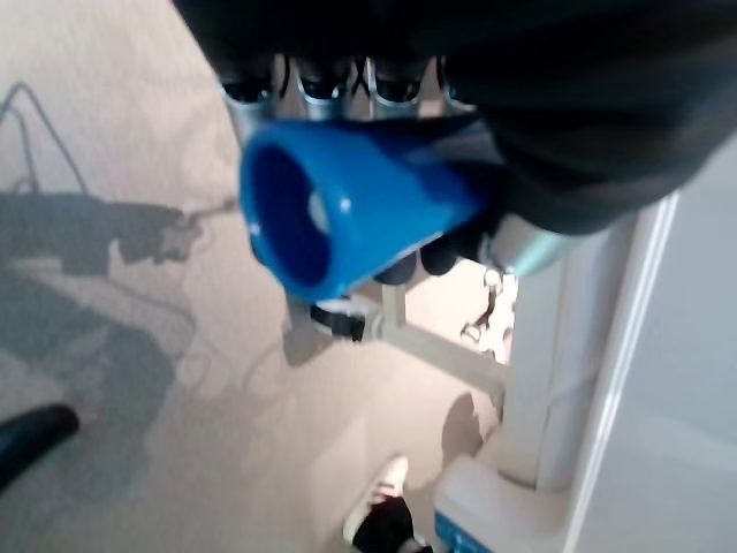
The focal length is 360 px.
point (21, 75) camera depth (inches)	14
point (312, 98) distance from lens (inches)	5
distance from camera to point (302, 167) (inches)	3
distance from camera to point (124, 258) (inches)	19
further back: point (425, 50) or point (299, 305)	point (299, 305)
camera depth of point (173, 229) (inches)	20
